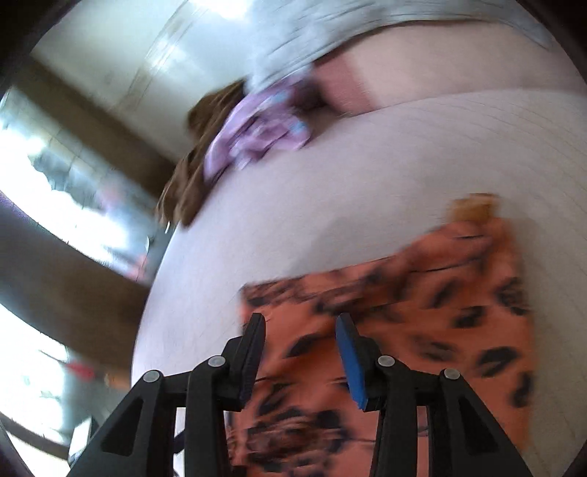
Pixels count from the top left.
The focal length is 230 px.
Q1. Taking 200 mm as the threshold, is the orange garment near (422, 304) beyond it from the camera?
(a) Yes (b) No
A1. b

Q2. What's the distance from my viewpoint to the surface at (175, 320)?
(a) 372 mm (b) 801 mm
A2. a

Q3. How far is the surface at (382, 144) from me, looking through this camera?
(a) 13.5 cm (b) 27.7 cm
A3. b

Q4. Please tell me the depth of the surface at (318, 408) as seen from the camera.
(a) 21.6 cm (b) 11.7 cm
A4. b

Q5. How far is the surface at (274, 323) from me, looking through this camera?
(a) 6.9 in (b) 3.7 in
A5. a

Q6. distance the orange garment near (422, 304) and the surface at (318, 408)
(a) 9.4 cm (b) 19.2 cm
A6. a

